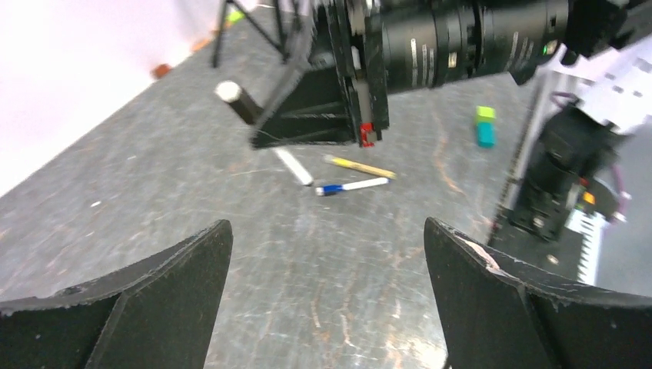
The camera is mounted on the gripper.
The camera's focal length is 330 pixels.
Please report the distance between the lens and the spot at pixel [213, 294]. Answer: Around 4.9 inches
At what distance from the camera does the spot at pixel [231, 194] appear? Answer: Around 20.6 inches
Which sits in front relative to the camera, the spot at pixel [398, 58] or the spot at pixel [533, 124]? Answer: The spot at pixel [398, 58]
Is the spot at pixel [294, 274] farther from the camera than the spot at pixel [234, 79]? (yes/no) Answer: No
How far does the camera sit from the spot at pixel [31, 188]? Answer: Around 21.3 inches
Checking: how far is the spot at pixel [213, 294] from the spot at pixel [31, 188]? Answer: Around 24.2 inches
